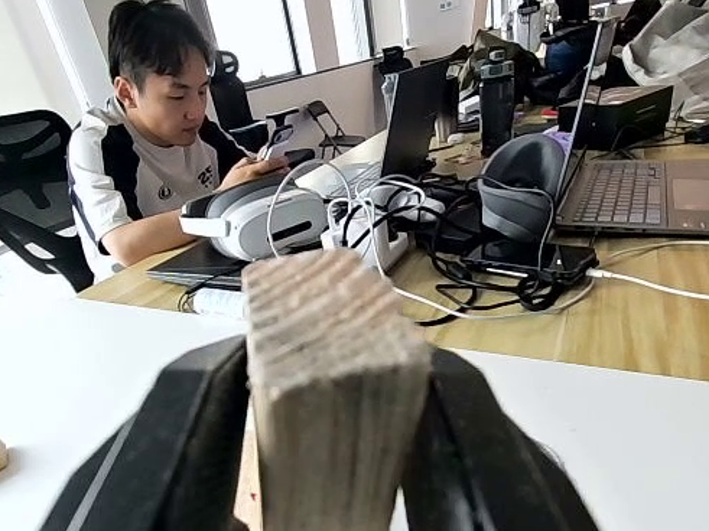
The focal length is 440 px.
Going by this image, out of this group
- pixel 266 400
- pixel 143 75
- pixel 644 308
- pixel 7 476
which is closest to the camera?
pixel 266 400

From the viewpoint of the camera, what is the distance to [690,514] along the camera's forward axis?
24.4 centimetres

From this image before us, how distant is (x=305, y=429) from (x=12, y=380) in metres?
0.602

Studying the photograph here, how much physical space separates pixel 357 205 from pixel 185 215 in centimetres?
32.4

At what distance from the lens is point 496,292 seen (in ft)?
1.696

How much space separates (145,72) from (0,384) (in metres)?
0.687

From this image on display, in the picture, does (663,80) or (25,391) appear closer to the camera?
(25,391)

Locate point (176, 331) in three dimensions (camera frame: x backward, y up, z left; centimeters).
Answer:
(-54.0, -8.4, 22.7)

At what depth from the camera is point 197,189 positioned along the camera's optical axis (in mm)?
1146

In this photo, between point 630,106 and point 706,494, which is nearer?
point 706,494

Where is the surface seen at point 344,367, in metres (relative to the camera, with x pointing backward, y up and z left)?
(-0.067, -0.016, 0.002)

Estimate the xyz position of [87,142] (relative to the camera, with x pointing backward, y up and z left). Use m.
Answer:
(-0.936, 0.262, 0.570)

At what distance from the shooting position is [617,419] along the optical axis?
316mm

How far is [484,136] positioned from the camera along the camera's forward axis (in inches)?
44.58

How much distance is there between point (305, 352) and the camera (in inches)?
2.76

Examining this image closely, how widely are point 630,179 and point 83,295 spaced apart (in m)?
0.936

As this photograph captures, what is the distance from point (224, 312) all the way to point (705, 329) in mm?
496

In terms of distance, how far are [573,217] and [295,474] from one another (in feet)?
2.186

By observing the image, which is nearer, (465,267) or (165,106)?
(465,267)

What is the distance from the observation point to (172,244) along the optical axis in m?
0.886

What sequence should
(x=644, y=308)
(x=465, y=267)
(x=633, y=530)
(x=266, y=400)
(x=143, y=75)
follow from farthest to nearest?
(x=143, y=75)
(x=465, y=267)
(x=644, y=308)
(x=633, y=530)
(x=266, y=400)

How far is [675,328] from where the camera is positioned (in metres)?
0.413

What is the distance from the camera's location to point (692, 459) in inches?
10.89
